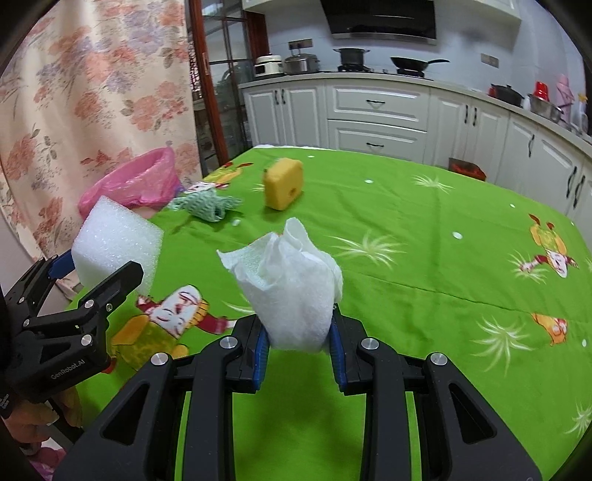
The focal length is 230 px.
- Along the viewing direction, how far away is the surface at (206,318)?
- Around 18.4 cm.
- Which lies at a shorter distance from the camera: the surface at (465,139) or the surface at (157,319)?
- The surface at (157,319) is nearer the lens.
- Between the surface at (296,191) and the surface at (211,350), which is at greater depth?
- The surface at (296,191), I'd say.
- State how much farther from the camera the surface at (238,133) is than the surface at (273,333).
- Around 190.7 cm, I think.
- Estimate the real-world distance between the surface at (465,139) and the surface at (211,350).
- About 169.9 cm.
